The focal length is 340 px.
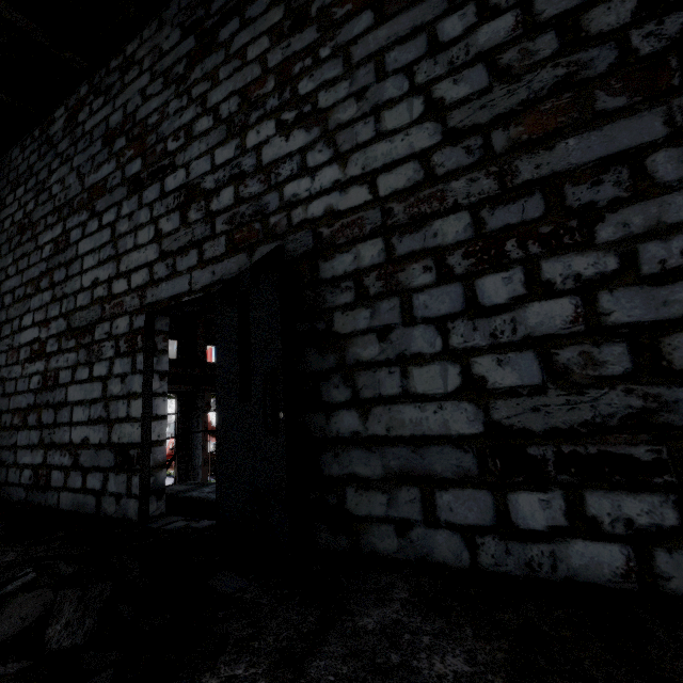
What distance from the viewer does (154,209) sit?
4.00 metres

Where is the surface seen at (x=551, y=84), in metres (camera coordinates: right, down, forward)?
(1.30, -1.59, 2.12)

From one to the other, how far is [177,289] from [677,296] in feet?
12.8

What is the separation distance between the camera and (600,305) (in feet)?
6.08

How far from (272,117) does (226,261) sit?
144 centimetres

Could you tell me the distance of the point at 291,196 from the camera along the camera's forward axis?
9.87 feet

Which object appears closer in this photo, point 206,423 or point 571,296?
point 571,296

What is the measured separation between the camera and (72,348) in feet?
14.7

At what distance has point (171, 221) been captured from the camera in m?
3.81

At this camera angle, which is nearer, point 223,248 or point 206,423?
point 223,248

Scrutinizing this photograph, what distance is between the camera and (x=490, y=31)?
234 cm

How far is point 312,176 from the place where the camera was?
9.61 ft

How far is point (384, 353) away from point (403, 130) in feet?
5.52

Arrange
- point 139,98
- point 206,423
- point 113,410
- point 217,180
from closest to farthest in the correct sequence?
point 217,180, point 113,410, point 139,98, point 206,423

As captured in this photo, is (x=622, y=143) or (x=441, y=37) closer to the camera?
(x=622, y=143)

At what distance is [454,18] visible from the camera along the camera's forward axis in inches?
97.9

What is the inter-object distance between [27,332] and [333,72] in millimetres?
5659

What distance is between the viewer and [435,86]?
2.48 m

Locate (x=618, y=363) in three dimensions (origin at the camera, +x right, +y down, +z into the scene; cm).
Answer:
(145, 11, 179)

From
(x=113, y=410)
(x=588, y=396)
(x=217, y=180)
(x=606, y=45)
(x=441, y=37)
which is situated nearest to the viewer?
(x=588, y=396)

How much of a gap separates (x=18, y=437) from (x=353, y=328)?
546 centimetres

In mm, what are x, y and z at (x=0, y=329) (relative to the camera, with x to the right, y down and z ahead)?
(-5686, -205, 5695)

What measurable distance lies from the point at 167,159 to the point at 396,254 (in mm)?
3261
